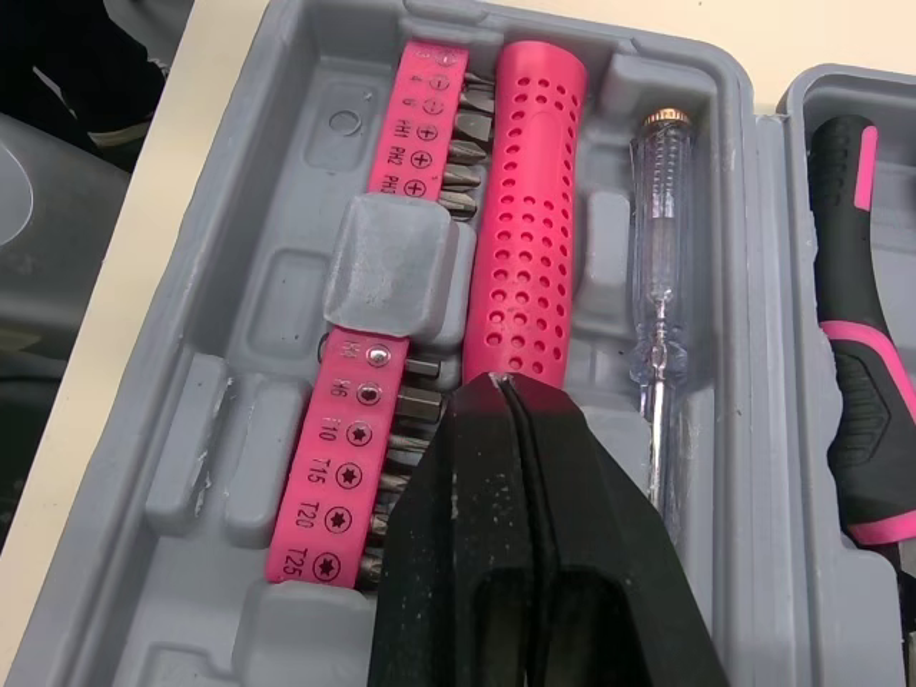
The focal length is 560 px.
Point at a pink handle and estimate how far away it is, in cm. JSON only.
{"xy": [520, 307], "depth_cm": 11.1}
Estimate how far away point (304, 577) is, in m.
0.093
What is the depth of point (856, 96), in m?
0.134
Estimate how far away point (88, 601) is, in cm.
9.0
